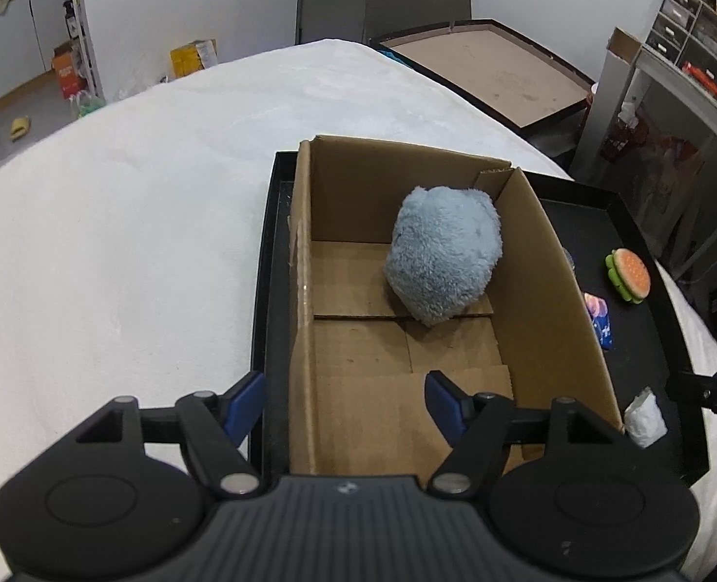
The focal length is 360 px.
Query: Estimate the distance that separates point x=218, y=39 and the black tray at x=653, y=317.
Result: The straight-line distance between point x=218, y=39 and the black tray at x=653, y=317 is 1.605m.
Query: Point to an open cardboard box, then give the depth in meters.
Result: x=302, y=356, 0.135m
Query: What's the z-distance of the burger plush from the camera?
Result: The distance between the camera and the burger plush comes out to 0.293m.
